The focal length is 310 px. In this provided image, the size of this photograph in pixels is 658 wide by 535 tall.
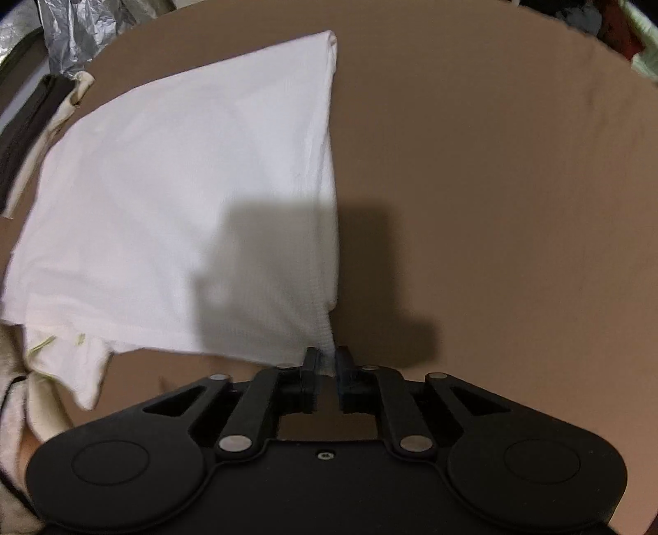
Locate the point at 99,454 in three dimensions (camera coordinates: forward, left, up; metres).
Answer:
(0.043, 0.049, -0.035)

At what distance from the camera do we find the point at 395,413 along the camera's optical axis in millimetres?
71

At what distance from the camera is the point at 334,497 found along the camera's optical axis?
4.4 centimetres

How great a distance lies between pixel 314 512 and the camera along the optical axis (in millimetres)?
40

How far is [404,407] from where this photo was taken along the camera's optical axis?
0.242 ft

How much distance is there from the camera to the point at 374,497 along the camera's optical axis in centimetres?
4.4

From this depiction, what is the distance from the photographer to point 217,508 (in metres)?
0.039

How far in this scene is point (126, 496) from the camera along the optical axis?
35mm

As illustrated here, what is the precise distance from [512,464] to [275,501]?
0.150 ft

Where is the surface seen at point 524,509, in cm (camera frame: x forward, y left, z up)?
(3.4, -3.2, -3.7)

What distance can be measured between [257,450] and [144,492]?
1.03 inches

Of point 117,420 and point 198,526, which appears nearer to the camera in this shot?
point 198,526

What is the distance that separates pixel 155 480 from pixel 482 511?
0.189ft

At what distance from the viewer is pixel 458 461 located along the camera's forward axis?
0.050 meters

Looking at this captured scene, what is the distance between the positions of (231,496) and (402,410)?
0.047m

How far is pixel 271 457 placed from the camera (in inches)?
2.13

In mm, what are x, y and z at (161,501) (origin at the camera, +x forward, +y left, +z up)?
(36, 29, -36)
